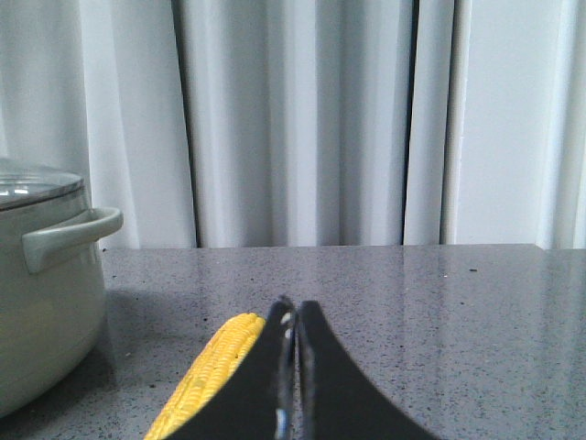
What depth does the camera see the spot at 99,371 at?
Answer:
13.5 inches
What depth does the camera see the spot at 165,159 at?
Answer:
24.8 inches
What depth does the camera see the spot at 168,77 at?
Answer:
24.0 inches
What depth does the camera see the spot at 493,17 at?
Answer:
23.5 inches
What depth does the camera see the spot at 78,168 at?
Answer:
26.2 inches
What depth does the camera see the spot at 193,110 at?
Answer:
25.0 inches
